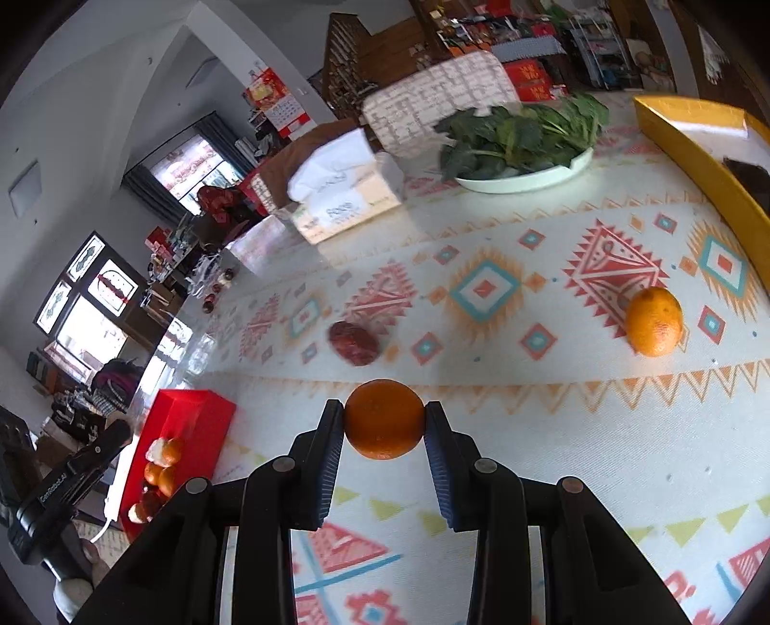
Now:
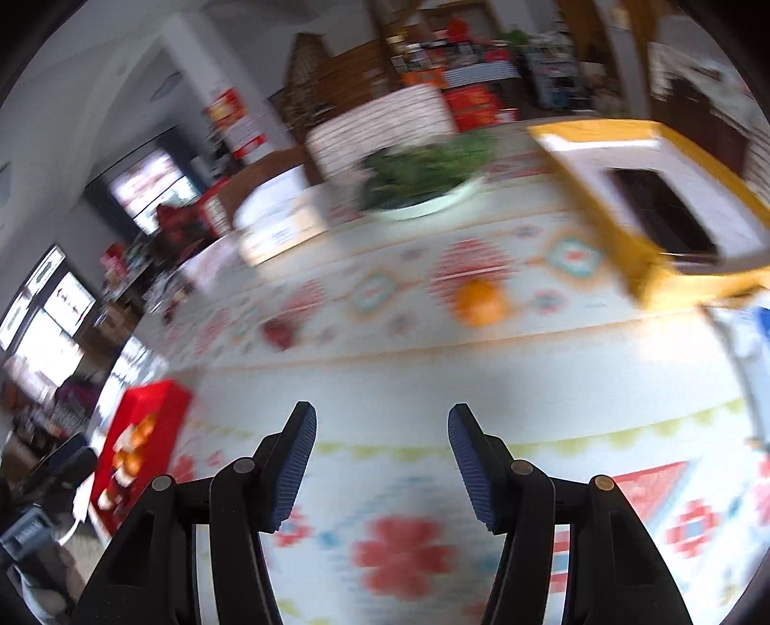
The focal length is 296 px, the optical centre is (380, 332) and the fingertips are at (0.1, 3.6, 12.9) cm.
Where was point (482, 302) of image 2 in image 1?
[662, 318]
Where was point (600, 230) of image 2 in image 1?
[736, 233]
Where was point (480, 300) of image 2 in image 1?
[660, 314]
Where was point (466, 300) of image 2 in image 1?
[632, 311]
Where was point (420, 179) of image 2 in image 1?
[525, 144]
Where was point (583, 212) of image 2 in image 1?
[713, 207]
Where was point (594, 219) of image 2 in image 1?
[726, 218]
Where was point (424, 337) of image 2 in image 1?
[578, 363]
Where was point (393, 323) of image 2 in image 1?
[526, 338]
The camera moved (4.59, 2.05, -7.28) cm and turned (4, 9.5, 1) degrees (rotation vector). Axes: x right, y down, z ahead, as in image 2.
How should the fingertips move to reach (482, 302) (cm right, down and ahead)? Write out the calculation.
In image 1: (662, 318)
Lens distortion: too large to triangulate
Depth by eye ~ 17.5 cm
Right of the camera ~ 6.3 cm
Down from the camera ~ -1.8 cm
From the fingertips = (right, down, depth) - fingertips = (6.3, -1.8, 17.5) - (0.1, 3.6, 12.9) = (6.2, -5.4, 4.6) cm
Would closing now pinch that exact spot? no
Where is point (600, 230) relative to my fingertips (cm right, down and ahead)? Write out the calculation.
In image 1: (736, 233)
Lens distortion: too large to triangulate
Depth by eye ~ 18.0 cm
Right of the camera ~ 17.9 cm
Down from the camera ~ -8.2 cm
From the fingertips = (right, down, depth) - fingertips = (17.9, -8.2, 18.0) - (0.1, 3.6, 12.9) = (17.8, -11.8, 5.1) cm
Would closing now pinch that exact spot? no
